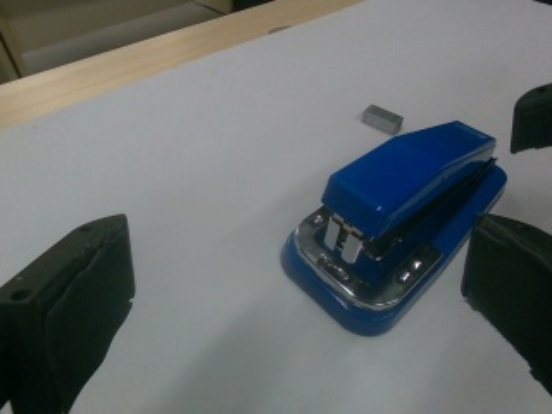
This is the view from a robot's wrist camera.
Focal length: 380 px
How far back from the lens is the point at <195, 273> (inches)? Close to 6 in.
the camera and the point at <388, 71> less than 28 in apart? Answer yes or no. yes
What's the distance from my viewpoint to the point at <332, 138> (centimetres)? 24 cm.
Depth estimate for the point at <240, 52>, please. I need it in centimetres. Roughly 31 cm from the viewpoint.
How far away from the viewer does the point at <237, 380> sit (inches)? 5 in from the camera.
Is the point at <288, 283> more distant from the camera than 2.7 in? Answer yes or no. yes
